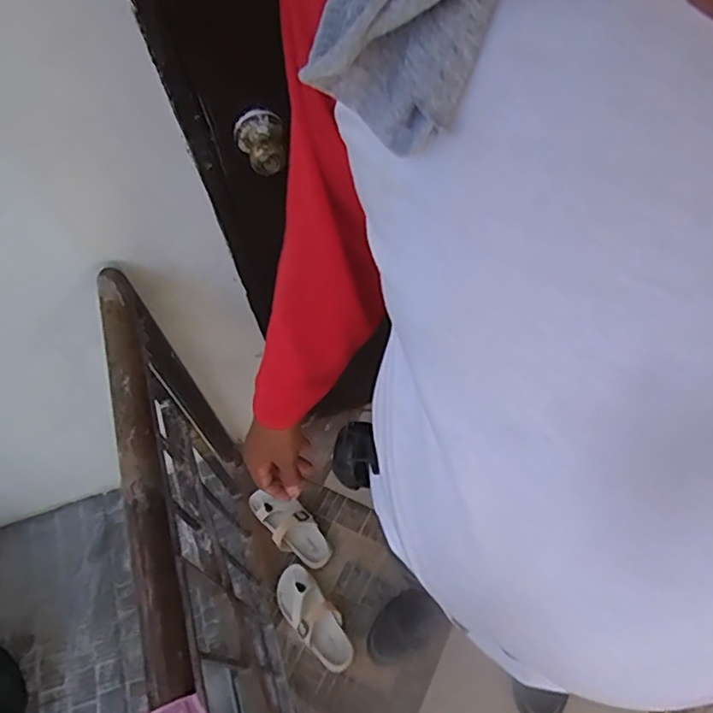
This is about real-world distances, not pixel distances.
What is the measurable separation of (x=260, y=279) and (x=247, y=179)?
19.7 cm

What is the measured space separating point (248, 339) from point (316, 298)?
0.766 metres

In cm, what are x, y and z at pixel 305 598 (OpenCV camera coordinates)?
(-11.6, 55.4, 137.1)

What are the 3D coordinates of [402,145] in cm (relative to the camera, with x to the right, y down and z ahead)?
(1.7, -7.8, 22.1)

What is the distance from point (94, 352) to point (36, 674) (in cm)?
71.1

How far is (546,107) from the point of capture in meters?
0.186

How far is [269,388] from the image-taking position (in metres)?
0.596

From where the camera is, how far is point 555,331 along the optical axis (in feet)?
0.716

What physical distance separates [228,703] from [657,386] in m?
1.280

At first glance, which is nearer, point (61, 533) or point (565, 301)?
point (565, 301)

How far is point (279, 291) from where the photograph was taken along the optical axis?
0.543 metres

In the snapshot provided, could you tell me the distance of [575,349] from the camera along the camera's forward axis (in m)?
0.217

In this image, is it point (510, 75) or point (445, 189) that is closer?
point (510, 75)

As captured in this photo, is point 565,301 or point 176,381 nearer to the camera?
point 565,301

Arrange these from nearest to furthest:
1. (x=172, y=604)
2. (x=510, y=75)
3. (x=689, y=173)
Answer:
(x=689, y=173), (x=510, y=75), (x=172, y=604)

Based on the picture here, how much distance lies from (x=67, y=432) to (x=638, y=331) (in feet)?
4.446

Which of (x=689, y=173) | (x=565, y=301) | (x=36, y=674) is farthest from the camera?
(x=36, y=674)

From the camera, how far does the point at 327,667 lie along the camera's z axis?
1309 millimetres

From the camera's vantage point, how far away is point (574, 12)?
6.64 inches

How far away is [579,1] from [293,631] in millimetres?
1377

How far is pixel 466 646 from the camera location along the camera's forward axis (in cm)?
136.6

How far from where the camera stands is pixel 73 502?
1516 millimetres

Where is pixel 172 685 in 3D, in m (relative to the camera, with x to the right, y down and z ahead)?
(-0.188, 0.335, 0.611)
